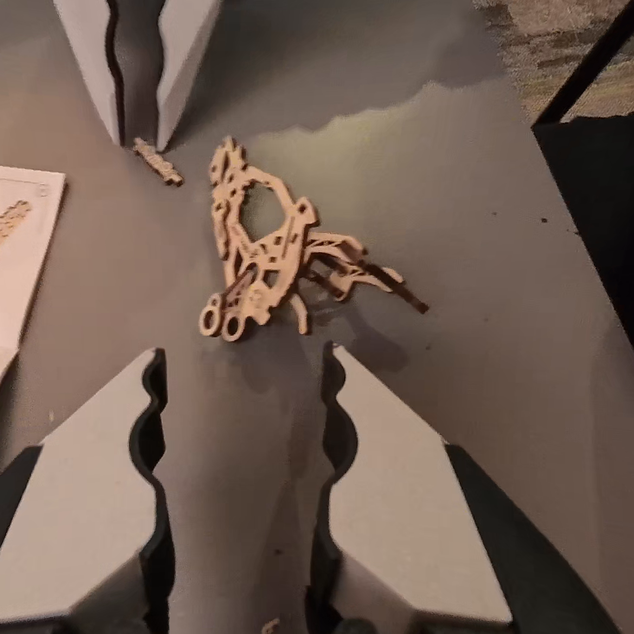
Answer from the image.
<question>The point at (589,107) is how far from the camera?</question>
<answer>I'd estimate 129.1 cm.</answer>
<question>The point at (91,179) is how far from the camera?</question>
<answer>I'd estimate 20.9 cm.</answer>
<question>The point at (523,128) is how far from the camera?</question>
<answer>I'd estimate 26.1 cm.</answer>
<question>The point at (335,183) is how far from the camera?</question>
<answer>I'd estimate 23.0 cm.</answer>
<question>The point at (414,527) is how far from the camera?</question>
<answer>I'd estimate 7.2 cm.</answer>
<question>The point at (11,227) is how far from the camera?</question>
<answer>I'd estimate 19.1 cm.</answer>
